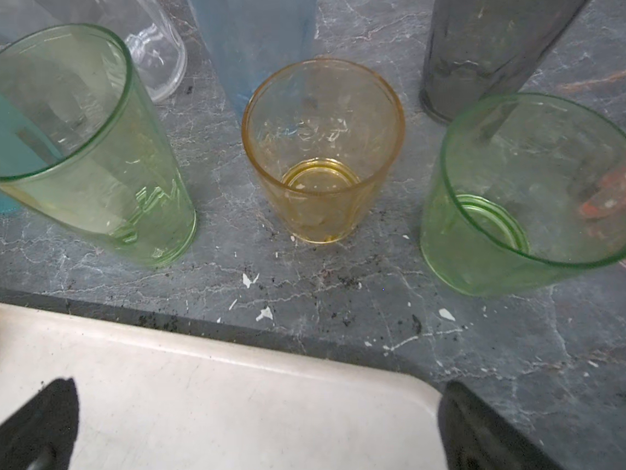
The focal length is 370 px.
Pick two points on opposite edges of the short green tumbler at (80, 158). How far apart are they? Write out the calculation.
Actual size: about 7.2 cm
Opposite edges: (49, 216), (133, 63)
Size in the image = sqrt((133 - 49)^2 + (216 - 63)^2) = 175 px
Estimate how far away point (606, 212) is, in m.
0.166
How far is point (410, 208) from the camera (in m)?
0.257
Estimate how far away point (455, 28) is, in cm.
21.9
